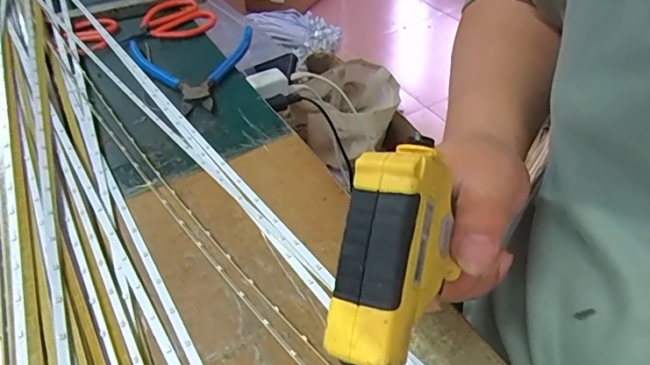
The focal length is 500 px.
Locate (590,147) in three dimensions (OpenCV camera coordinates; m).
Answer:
(0.124, -0.016, 0.241)

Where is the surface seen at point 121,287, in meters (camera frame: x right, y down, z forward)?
(-0.127, 0.065, 0.302)

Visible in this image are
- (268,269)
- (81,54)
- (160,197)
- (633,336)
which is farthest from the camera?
(81,54)

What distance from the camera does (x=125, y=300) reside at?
0.969 feet

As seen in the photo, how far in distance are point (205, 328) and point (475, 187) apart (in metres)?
0.171

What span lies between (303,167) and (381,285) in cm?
21.5

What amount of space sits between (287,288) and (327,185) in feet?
0.311

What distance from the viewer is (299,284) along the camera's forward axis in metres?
0.310

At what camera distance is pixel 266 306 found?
297mm

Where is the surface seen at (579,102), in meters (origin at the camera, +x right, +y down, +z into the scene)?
(0.121, -0.038, 0.246)

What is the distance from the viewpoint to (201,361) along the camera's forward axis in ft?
0.897

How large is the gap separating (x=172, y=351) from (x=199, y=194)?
0.127m

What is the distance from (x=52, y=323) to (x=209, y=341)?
0.282 ft

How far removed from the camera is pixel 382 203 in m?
0.189

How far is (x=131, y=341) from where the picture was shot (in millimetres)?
273

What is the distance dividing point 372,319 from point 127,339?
0.164m

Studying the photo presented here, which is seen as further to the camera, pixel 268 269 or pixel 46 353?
pixel 268 269

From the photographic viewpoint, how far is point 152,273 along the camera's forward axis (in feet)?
1.035

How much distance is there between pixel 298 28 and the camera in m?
1.285

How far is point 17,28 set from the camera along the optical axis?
19.90 inches

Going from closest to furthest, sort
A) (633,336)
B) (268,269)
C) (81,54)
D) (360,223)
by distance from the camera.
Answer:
(360,223), (633,336), (268,269), (81,54)

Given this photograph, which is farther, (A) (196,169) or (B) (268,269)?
(A) (196,169)

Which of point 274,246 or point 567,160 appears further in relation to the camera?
point 274,246
